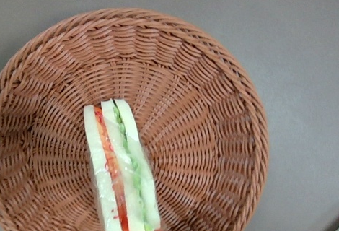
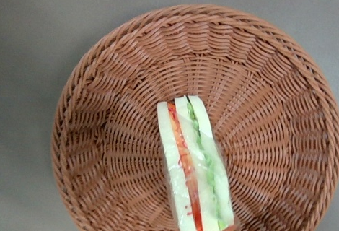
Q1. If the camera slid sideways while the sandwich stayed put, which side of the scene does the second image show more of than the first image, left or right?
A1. left

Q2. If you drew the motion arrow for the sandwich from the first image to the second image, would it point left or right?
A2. right

